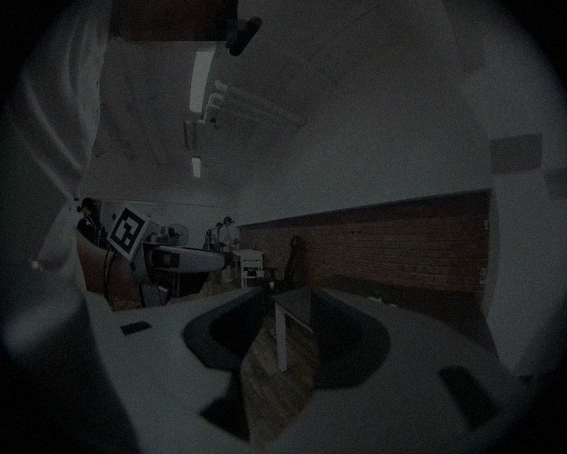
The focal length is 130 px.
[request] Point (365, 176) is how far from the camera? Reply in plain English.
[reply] 1.00 meters, roughly.
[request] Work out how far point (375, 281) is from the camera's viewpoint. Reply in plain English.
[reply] Point (375, 281) sits about 1.01 meters away.
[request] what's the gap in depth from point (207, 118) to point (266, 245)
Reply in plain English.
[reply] Point (266, 245) is farther by 1.41 meters.
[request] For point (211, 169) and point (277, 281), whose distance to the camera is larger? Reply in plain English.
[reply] Probably point (211, 169).
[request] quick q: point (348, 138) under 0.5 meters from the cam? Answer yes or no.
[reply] No.
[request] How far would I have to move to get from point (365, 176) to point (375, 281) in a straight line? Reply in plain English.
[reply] Around 0.92 meters, point to point.
